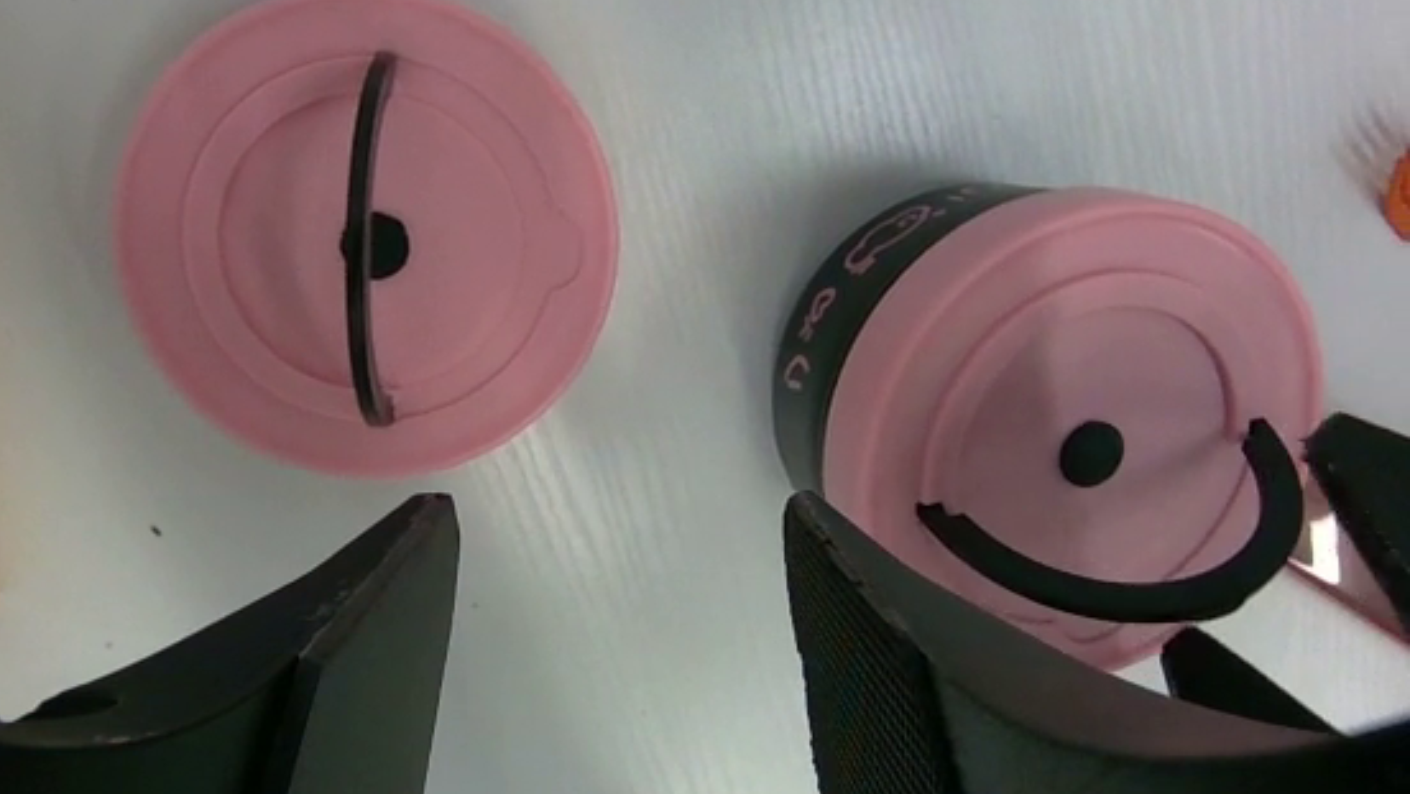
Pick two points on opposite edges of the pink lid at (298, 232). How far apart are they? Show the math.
True size ~ 11.9 cm
Opposite edges: (118, 232), (614, 232)
Size in the image = 614 - 118 = 496 px
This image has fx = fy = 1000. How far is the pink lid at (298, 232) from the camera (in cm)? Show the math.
Distance = focal length * true size / size in the image = 1000 * 11.9 / 496 = 24.0 cm
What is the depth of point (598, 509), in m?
0.30
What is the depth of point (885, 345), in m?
0.23
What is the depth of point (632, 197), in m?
0.27
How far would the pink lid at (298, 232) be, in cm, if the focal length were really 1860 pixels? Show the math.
Distance = focal length * true size / size in the image = 1860 * 11.9 / 496 = 44.6 cm
